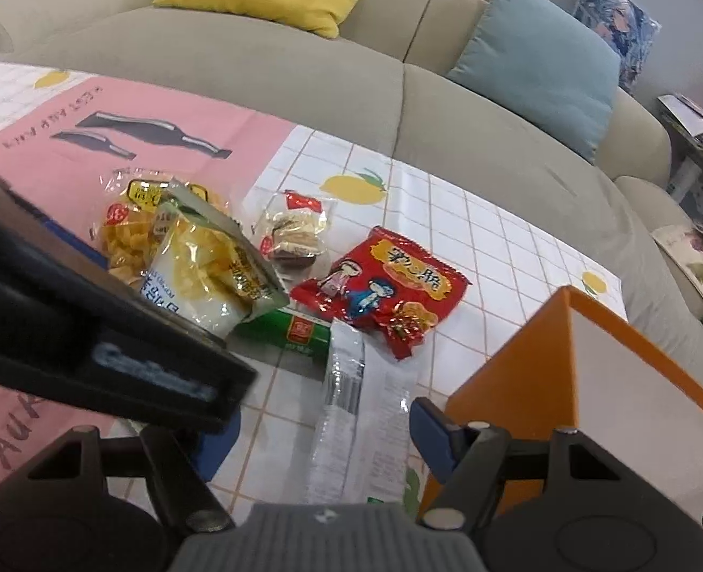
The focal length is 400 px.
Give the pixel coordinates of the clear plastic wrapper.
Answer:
(360, 420)

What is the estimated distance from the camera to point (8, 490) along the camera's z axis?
46mm

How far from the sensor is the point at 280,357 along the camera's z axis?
0.754ft

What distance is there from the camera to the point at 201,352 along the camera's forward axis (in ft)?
0.256

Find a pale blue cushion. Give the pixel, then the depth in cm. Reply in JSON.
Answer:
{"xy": [531, 64], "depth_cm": 84.0}

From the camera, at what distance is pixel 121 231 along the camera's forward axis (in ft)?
0.688

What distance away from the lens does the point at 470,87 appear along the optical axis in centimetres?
89.8

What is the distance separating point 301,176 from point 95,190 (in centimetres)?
18.7

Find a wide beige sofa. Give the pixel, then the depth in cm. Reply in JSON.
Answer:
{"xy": [278, 70], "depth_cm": 54.5}

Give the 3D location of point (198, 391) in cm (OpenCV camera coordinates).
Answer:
(-3.3, 2.2, 8.0)

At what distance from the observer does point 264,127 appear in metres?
0.417

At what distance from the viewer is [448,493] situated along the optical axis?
0.206 ft

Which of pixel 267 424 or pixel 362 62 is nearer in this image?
pixel 267 424

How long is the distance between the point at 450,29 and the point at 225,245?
3.494 feet

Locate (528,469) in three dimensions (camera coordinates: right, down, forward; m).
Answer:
(0.043, 0.042, 0.081)

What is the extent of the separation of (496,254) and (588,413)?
21.9 centimetres

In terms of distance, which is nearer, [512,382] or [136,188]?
[512,382]

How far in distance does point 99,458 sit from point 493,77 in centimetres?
106.0

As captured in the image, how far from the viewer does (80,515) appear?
4.7cm

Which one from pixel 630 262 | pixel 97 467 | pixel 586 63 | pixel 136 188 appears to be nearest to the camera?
pixel 97 467
